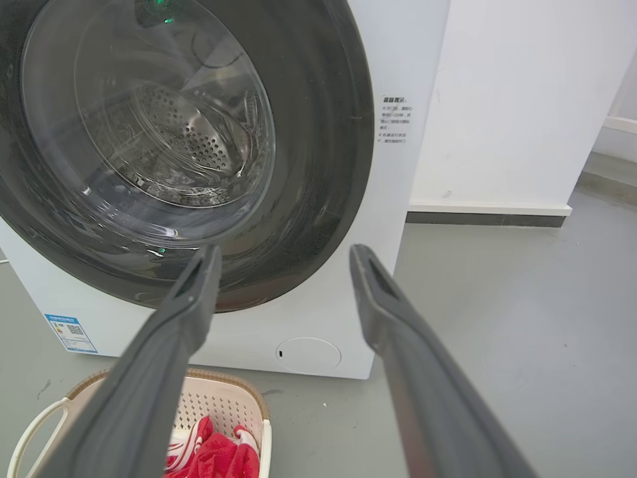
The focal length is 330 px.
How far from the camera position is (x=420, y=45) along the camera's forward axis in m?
0.315

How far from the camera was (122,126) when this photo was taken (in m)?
0.402

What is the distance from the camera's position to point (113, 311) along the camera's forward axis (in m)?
0.549

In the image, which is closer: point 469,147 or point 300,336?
point 300,336

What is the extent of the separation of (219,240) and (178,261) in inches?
2.81

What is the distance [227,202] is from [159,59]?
0.620 ft

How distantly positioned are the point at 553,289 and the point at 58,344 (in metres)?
1.236

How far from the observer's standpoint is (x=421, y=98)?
0.343 m

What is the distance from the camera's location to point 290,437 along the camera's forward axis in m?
0.579

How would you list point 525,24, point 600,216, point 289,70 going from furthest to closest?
point 600,216 → point 525,24 → point 289,70

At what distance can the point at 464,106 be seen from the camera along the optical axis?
90.5 cm

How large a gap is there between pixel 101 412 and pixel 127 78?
1.403 feet

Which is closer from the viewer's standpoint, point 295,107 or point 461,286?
point 295,107

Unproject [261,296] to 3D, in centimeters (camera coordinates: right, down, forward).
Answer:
(-8.1, 7.9, 44.9)

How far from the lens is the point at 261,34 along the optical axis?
0.288 metres

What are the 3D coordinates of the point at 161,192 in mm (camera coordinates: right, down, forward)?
(-232, -69, 454)

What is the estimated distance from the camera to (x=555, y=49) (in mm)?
819

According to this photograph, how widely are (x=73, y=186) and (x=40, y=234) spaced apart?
0.084 metres

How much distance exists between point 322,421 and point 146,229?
46.1 cm

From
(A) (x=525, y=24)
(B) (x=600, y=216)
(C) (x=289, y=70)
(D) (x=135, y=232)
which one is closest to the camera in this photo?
(C) (x=289, y=70)

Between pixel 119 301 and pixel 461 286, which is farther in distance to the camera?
pixel 461 286

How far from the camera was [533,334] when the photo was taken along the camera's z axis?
0.790 meters

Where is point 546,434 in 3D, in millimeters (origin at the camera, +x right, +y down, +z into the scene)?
(398, 344, 610)
